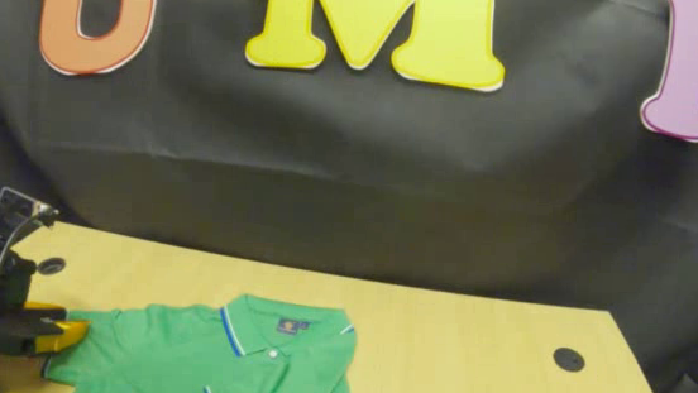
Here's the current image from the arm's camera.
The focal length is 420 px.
3D dist pixel 472,263 to pixel 503,44 (millimetres) ... 377
dist pixel 605,62 to pixel 104,356 (millimetres) ... 797
far object pixel 465,379 vs pixel 66,281 ... pixel 66,281
farther one between pixel 429,254 and pixel 503,44 ... pixel 429,254
pixel 472,263 camera range (millimetres) ... 615
lens-to-pixel 104,356 distance (millimetres) ... 391
depth reading for pixel 605,62 (millimetres) ... 455
